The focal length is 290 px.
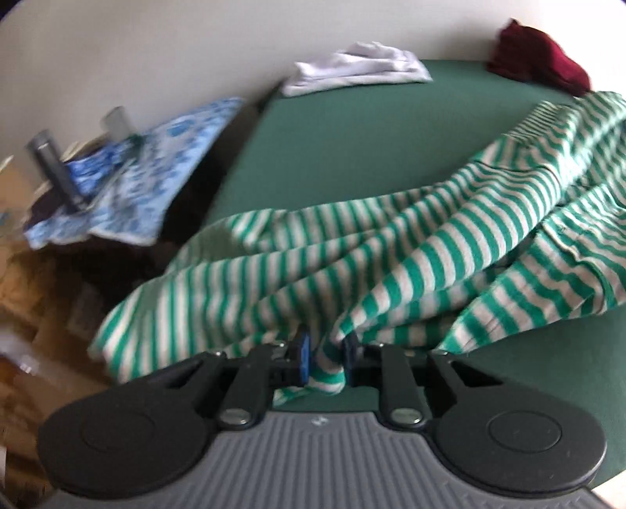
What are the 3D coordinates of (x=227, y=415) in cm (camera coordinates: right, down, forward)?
(-2.1, 3.5, 6.1)

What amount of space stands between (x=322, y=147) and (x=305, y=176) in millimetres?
61

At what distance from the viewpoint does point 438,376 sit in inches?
3.13

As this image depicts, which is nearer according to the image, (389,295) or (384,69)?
(389,295)

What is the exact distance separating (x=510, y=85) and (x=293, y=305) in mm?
589

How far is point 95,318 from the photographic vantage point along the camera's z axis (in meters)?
0.97

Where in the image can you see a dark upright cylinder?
[54, 168]

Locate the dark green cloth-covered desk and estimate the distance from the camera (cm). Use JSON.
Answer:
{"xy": [352, 148], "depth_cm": 32.0}

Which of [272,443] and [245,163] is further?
[245,163]

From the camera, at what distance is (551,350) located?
14.3 centimetres

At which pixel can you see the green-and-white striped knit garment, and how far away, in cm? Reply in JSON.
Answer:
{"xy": [391, 250], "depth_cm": 18.7}

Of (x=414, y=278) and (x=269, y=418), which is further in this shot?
(x=414, y=278)

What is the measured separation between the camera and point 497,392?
6.3 centimetres

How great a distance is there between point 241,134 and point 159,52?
1.168 ft

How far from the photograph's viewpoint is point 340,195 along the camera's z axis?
270 millimetres

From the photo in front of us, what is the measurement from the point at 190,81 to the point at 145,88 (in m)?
0.15

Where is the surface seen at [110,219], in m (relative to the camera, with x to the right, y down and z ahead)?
(-0.331, -0.076, 0.385)

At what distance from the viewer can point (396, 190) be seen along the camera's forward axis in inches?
10.31

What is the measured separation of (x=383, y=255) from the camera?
0.18 m

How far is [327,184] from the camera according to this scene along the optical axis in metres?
0.28
